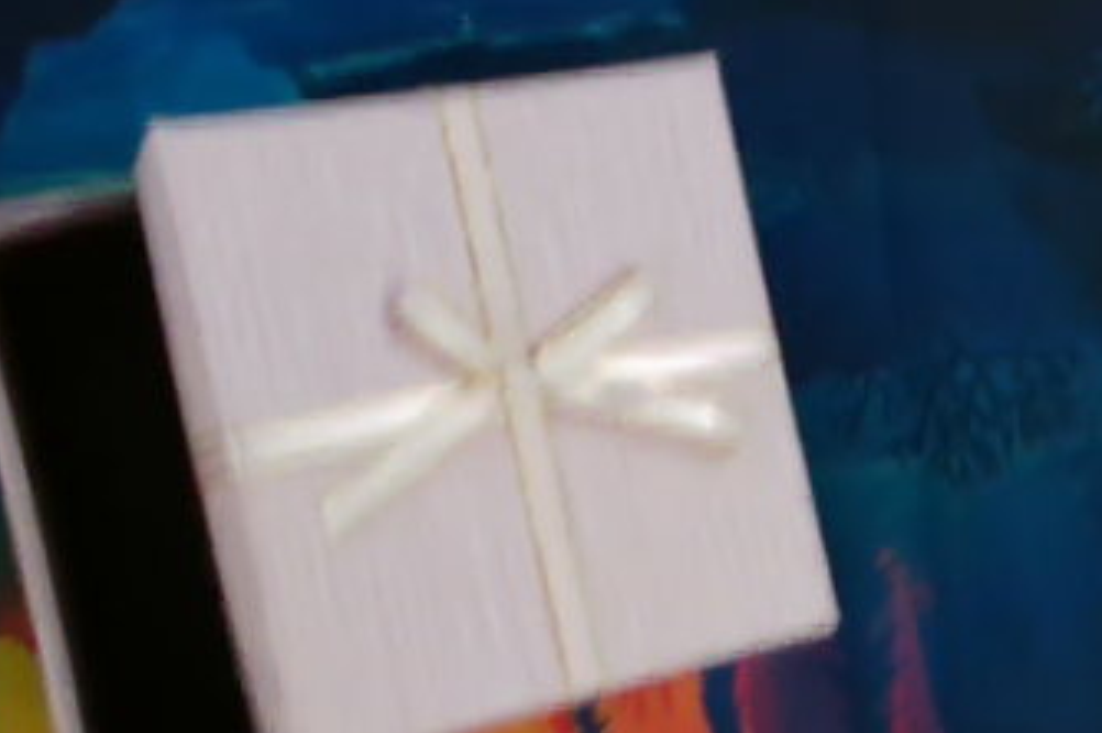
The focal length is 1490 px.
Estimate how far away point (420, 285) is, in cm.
35.9
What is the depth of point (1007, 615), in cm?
45.2
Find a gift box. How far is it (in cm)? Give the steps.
Location: (489, 424)
Edges: (416, 93), (552, 709)
Apparent size = √((552 − 416)² + (709 − 93)²) = 631 px
Real size ≈ 15.3 cm
Distance from the camera = focal length × real size ÷ apparent size = 1490 × 15.3 ÷ 631 = 36.1 cm
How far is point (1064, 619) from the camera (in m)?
0.453
